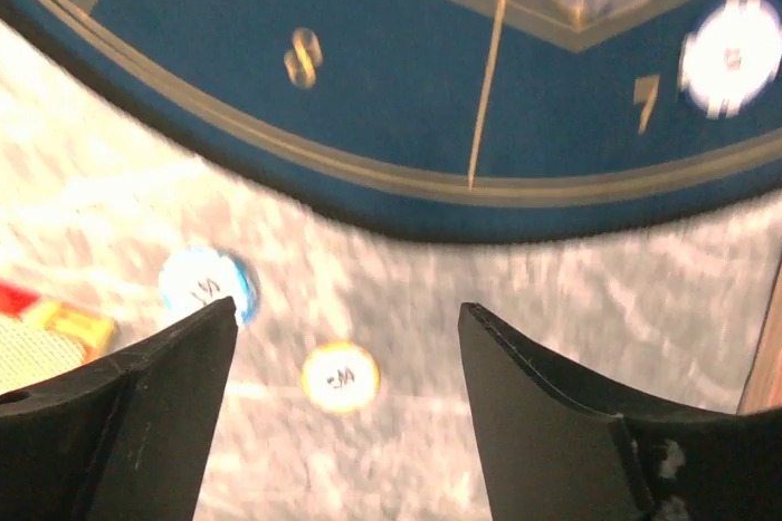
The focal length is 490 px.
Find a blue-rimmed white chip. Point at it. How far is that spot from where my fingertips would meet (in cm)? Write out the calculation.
Where the fingertips would meet: at (345, 311), depth: about 14.9 cm
Blue-rimmed white chip: at (206, 275), depth: about 22.0 cm
Ahead = object depth - fingertip depth = 22.0 - 14.9 = 7.1 cm
Right of the fingertips: about -6.6 cm
Down from the fingertips: about -0.8 cm
Straight-line distance = sqrt(ahead^2 + right^2 + down^2) = sqrt(7.1^2 + (-6.6)^2 + (-0.8)^2) = 9.7 cm
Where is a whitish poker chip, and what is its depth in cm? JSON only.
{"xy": [732, 55], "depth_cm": 19.3}
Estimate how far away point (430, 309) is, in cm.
24.0
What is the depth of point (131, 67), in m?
0.190
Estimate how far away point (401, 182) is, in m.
0.210
